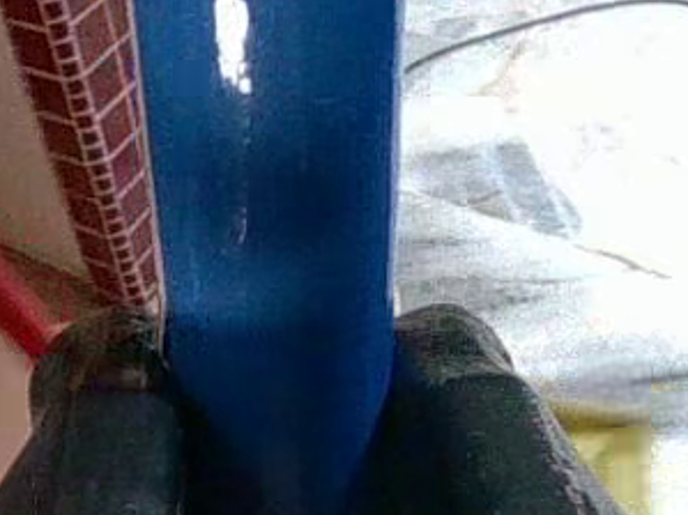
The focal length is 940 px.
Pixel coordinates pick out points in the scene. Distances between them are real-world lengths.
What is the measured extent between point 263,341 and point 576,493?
0.025 m

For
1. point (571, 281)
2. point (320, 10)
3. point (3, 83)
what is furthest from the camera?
point (571, 281)

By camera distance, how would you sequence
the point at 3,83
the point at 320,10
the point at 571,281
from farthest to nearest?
the point at 571,281
the point at 3,83
the point at 320,10

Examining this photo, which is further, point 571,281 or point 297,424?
point 571,281

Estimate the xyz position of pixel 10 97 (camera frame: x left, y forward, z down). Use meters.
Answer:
(0.336, 0.913, -0.162)

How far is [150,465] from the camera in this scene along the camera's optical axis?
0.068m

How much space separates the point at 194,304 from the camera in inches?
2.86

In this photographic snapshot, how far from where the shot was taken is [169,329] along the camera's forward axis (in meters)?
0.077

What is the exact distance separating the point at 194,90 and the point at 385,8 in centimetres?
1.5

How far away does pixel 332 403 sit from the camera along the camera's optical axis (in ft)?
0.247

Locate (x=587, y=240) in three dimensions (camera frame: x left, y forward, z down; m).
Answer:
(-0.273, 1.122, -0.018)

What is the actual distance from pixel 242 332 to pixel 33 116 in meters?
0.898

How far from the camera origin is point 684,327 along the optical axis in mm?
1032

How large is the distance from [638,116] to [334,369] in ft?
4.162

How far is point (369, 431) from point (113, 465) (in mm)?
23

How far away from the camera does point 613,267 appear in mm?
1093

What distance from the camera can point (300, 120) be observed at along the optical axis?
0.218ft

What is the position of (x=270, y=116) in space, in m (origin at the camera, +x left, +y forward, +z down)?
(0.005, 0.066, -0.010)

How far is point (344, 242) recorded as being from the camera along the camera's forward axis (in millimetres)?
70

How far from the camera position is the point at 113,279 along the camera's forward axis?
103.2 cm

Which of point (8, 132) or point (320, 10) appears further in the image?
point (8, 132)

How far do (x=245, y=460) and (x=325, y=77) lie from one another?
0.106ft
